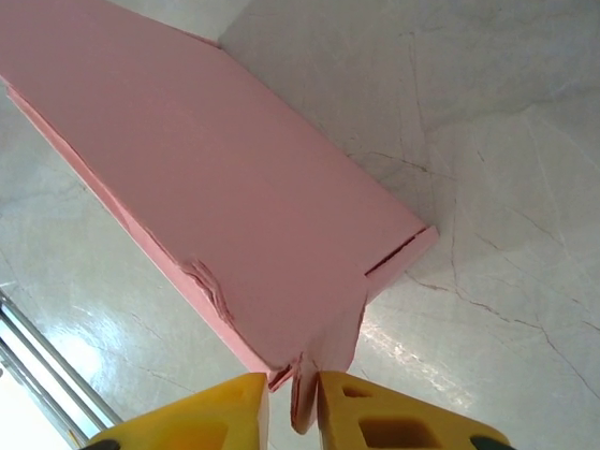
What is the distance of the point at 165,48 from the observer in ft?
0.508

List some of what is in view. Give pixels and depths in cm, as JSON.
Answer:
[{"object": "box", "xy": [214, 192], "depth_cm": 9.6}]

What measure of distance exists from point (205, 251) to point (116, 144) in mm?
34

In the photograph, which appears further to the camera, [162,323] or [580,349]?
[162,323]

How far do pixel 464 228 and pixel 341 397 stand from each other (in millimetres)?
130

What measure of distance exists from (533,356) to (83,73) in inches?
7.72

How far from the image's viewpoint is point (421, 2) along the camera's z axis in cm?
18.0

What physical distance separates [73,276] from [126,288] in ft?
0.196

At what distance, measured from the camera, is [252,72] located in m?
0.221

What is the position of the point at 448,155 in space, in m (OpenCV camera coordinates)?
(0.064, -0.030, 0.184)

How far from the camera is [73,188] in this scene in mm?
304

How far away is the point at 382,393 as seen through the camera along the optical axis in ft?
0.255

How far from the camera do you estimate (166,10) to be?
0.241 meters

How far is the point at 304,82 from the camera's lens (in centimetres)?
20.9

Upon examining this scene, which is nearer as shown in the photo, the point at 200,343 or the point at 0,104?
the point at 200,343

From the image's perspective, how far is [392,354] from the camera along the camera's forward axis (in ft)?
0.688

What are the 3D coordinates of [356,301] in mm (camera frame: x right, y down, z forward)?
(13, 18, 99)

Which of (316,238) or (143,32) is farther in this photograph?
(143,32)
